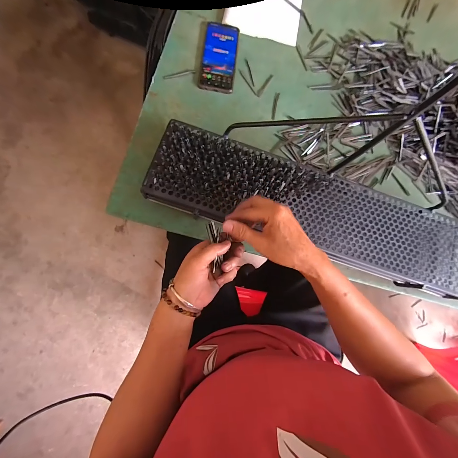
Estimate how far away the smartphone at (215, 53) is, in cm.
48.6
